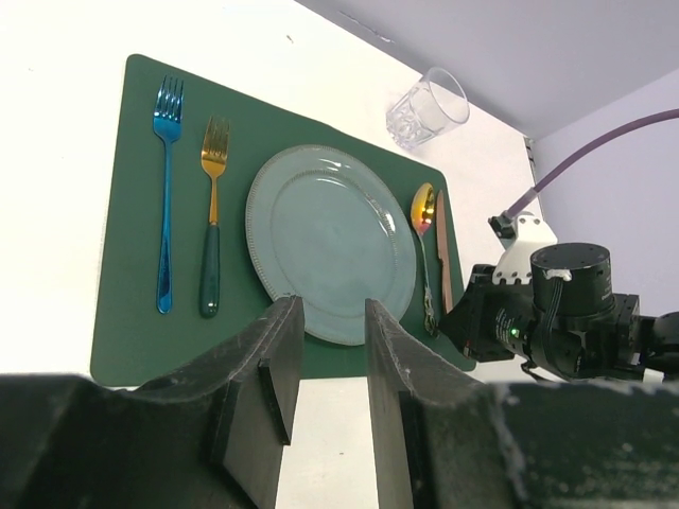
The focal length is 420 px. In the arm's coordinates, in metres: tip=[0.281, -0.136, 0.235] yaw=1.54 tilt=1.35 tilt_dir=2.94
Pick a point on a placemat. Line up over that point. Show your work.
Placemat: at (142, 344)
Going straight down, the gripper lands at: (158, 369)
Gap right in the image ≈ -0.015 m
Gap up in the image ≈ 0.018 m
Image right, in the arm's axes = (cos(yaw), sin(yaw)) = (cos(1.54), sin(1.54)) = (0.031, 1.000)
Image up, in the arm's axes = (-sin(yaw), cos(yaw)) = (-1.000, 0.031)
Move = gap right × image right + gap up × image up = -0.015 × (0.031, 1.000) + 0.018 × (-1.000, 0.031) = (-0.018, -0.014) m
Target = tip + move = (0.281, -0.136) + (-0.018, -0.014) = (0.263, -0.150) m
Distance to move = √((-0.018)² + (-0.014)²) = 0.023 m
Lined up before moving (within 0.02 m)? 0.023 ≥ 0.02, so no
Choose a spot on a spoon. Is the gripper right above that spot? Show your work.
Spoon: at (422, 202)
Going straight down, the gripper lands at: (158, 369)
Gap right in the image ≈ 0.287 m
Gap up in the image ≈ 0.244 m
Image right, in the arm's axes = (cos(yaw), sin(yaw)) = (cos(1.54), sin(1.54)) = (0.031, 1.000)
Image up, in the arm's axes = (-sin(yaw), cos(yaw)) = (-1.000, 0.031)
Move = gap right × image right + gap up × image up = 0.287 × (0.031, 1.000) + 0.244 × (-1.000, 0.031) = (-0.235, 0.295) m
Target = tip + move = (0.281, -0.136) + (-0.235, 0.295) = (0.046, 0.159) m
Distance to move = √((-0.235)² + 0.295²) = 0.377 m
Lined up (within 0.02 m)? 0.377 ≥ 0.02, so no
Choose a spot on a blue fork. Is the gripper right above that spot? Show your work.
Blue fork: at (171, 94)
Going straight down, the gripper lands at: (158, 369)
Gap right in the image ≈ -0.037 m (measured parallel to the ground, though from here the point appears right of the landing spot)
Gap up in the image ≈ 0.246 m
Image right, in the arm's axes = (cos(yaw), sin(yaw)) = (cos(1.54), sin(1.54)) = (0.031, 1.000)
Image up, in the arm's axes = (-sin(yaw), cos(yaw)) = (-1.000, 0.031)
Move = gap right × image right + gap up × image up = -0.037 × (0.031, 1.000) + 0.246 × (-1.000, 0.031) = (-0.247, -0.029) m
Target = tip + move = (0.281, -0.136) + (-0.247, -0.029) = (0.034, -0.165) m
Distance to move = √((-0.247)² + (-0.029)²) = 0.249 m
Lined up (within 0.02 m)? 0.249 ≥ 0.02, so no
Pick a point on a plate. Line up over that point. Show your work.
Plate: at (329, 233)
Going straight down, the gripper lands at: (158, 369)
Gap right in the image ≈ 0.148 m
Gap up in the image ≈ 0.159 m
Image right, in the arm's axes = (cos(yaw), sin(yaw)) = (cos(1.54), sin(1.54)) = (0.031, 1.000)
Image up, in the arm's axes = (-sin(yaw), cos(yaw)) = (-1.000, 0.031)
Move = gap right × image right + gap up × image up = 0.148 × (0.031, 1.000) + 0.159 × (-1.000, 0.031) = (-0.154, 0.153) m
Target = tip + move = (0.281, -0.136) + (-0.154, 0.153) = (0.127, 0.017) m
Distance to move = √((-0.154)² + 0.153²) = 0.217 m
Lined up before moving (within 0.02 m)? 0.217 ≥ 0.02, so no
